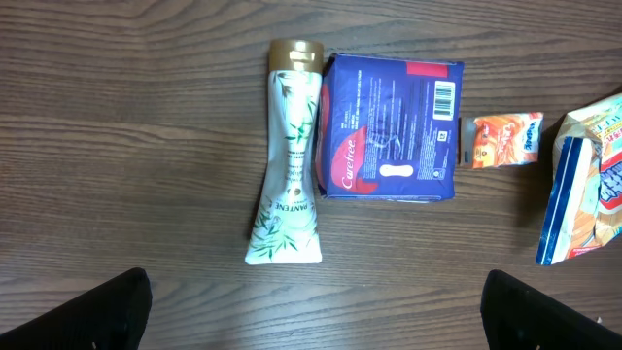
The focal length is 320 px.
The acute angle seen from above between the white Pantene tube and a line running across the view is 85°.
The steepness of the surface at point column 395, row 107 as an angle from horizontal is 1°.
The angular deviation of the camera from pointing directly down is 10°.
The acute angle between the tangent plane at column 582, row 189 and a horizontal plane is 15°.
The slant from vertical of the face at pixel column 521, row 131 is 77°.
